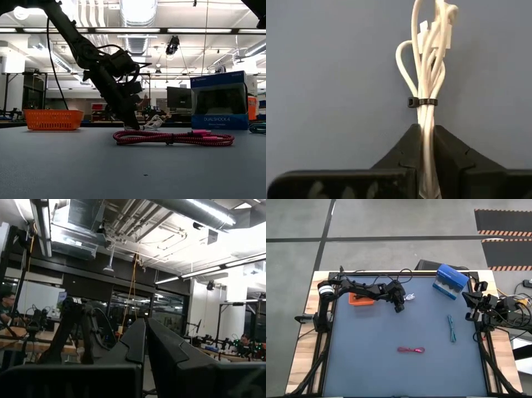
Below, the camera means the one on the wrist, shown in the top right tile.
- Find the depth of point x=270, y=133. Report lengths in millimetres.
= 120
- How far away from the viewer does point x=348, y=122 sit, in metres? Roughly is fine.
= 0.12
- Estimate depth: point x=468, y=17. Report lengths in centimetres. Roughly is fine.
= 15
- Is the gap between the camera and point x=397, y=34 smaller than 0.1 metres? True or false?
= false
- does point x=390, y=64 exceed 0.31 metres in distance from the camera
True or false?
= false
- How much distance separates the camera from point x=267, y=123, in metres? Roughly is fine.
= 0.12
